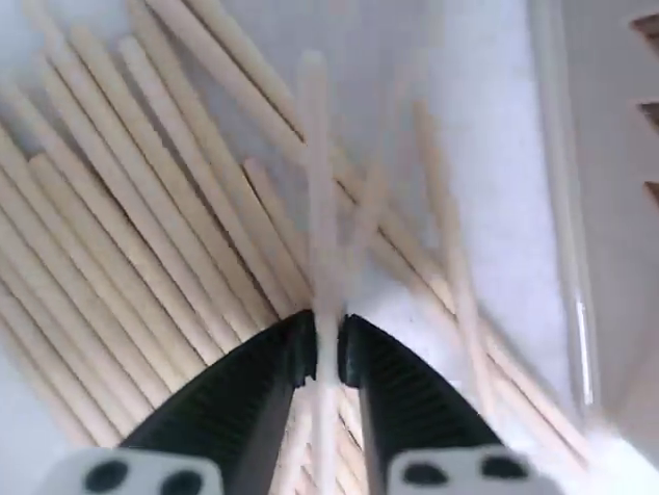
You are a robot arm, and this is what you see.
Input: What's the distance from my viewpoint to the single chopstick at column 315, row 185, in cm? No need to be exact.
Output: Looks like 12 cm.
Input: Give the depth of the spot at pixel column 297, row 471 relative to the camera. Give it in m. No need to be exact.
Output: I'd say 0.14 m.
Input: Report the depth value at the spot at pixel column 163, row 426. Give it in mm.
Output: The spot at pixel column 163, row 426 sits about 87 mm away.
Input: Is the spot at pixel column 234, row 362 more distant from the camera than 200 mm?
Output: no
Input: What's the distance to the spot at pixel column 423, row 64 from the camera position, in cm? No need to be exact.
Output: Maybe 11 cm.
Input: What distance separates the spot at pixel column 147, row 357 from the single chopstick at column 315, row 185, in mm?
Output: approx 66 mm
